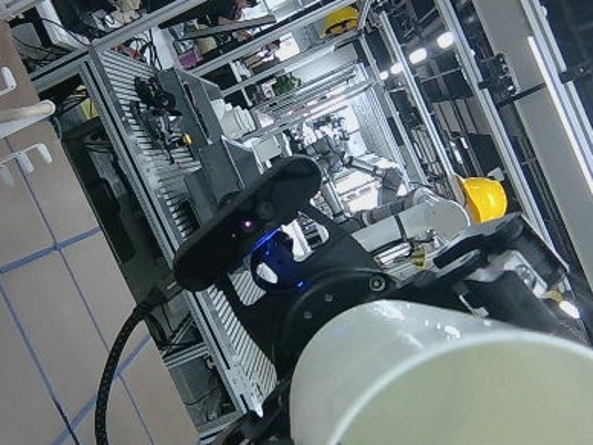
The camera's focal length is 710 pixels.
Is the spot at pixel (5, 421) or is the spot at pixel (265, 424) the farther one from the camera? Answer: spot at pixel (5, 421)
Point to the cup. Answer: (486, 441)
